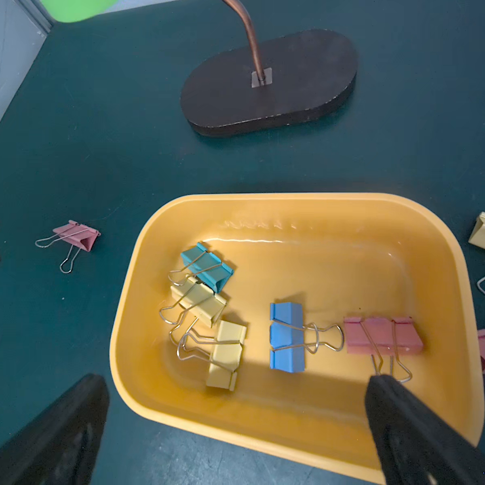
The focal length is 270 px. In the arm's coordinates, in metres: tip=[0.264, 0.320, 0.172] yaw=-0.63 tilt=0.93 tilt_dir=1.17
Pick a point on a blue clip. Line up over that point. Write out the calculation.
Blue clip: at (203, 263)
Spot straight below the gripper: (281, 381)
Gap right in the picture ≈ -0.071 m
Gap up in the picture ≈ 0.101 m
Picture right, in the arm's axes = (cos(yaw), sin(yaw)) = (cos(-0.63), sin(-0.63)) = (0.808, -0.589)
Picture up, in the arm's axes = (-sin(yaw), cos(yaw)) = (0.589, 0.808)
Move = gap right × picture right + gap up × picture up = -0.071 × (0.808, -0.589) + 0.101 × (0.589, 0.808) = (0.002, 0.123) m
New position = tip + move = (0.264, 0.320) + (0.002, 0.123) = (0.266, 0.443) m
Length of the move = √(0.002² + 0.123²) = 0.123 m
Lined up to begin with (within 0.02 m)? 0.123 ≥ 0.02, so no
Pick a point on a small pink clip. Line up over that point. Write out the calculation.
Small pink clip: at (76, 233)
Spot straight below the gripper: (281, 381)
Gap right in the picture ≈ -0.249 m
Gap up in the picture ≈ 0.155 m
Picture right, in the arm's axes = (cos(yaw), sin(yaw)) = (cos(-0.63), sin(-0.63)) = (0.808, -0.589)
Picture up, in the arm's axes = (-sin(yaw), cos(yaw)) = (0.589, 0.808)
Move = gap right × picture right + gap up × picture up = -0.249 × (0.808, -0.589) + 0.155 × (0.589, 0.808) = (-0.110, 0.272) m
New position = tip + move = (0.264, 0.320) + (-0.110, 0.272) = (0.154, 0.592) m
Length of the move = √((-0.110)² + 0.272²) = 0.293 m
Lined up to begin with (within 0.02 m)? 0.293 ≥ 0.02, so no
